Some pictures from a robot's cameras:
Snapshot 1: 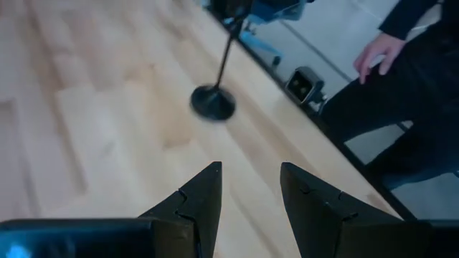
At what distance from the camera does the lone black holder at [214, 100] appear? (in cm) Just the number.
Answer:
32.7
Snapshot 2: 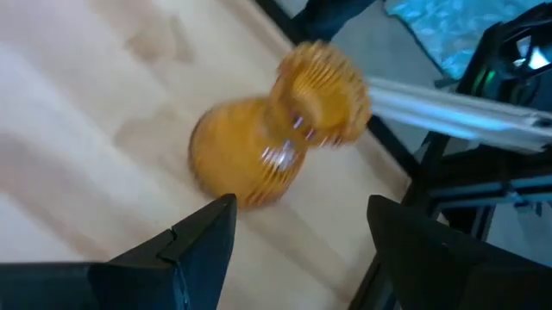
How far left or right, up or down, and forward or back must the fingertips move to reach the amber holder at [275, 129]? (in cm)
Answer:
left: 1.1, then up: 2.5, then forward: 2.1
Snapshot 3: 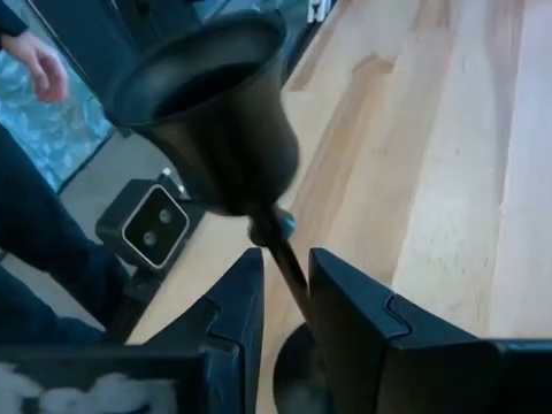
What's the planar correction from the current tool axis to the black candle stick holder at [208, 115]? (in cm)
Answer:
left: 1.7, then up: 5.0
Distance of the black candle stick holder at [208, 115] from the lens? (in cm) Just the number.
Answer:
5.0
